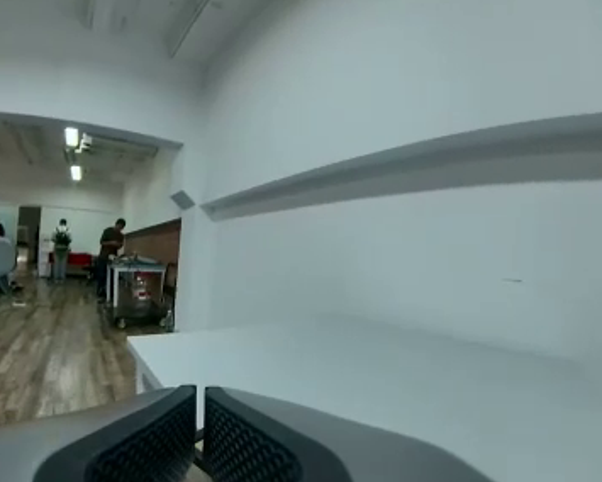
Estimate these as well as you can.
Input: Work out how far the point at column 72, row 255 is from the camera's viewpoint. Use centimetres. Tell me briefly.
Output: In this image, the depth of the point at column 72, row 255 is roughly 423 cm.
Input: Work out how far the table at column 394, row 364 is from the camera's viewpoint. Use centimetres. Tell me briefly.
Output: In this image, the depth of the table at column 394, row 364 is roughly 60 cm.
Input: Work out how far the point at column 29, row 153 is from the camera's viewpoint. Use centimetres. Tell me briefly.
Output: In this image, the depth of the point at column 29, row 153 is roughly 338 cm.
Input: Work out how far the point at column 299, row 304 is from the camera's viewpoint. Use centimetres. Tell me briefly.
Output: In this image, the depth of the point at column 299, row 304 is roughly 150 cm.
